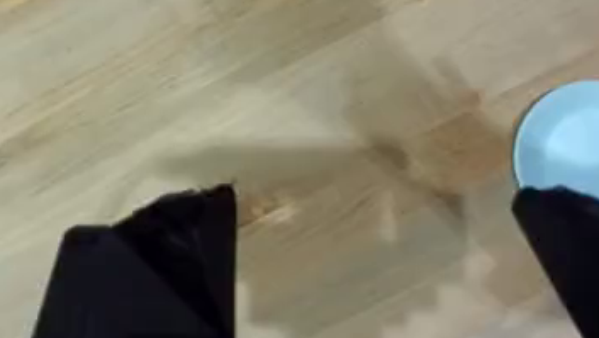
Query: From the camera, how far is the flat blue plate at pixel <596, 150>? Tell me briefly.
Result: About 46.4 cm.
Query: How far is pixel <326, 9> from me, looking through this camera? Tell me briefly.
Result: About 46.5 cm.
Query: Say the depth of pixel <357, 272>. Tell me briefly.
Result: About 45.1 cm from the camera.
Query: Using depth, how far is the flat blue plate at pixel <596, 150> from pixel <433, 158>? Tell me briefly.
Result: roughly 11.4 cm
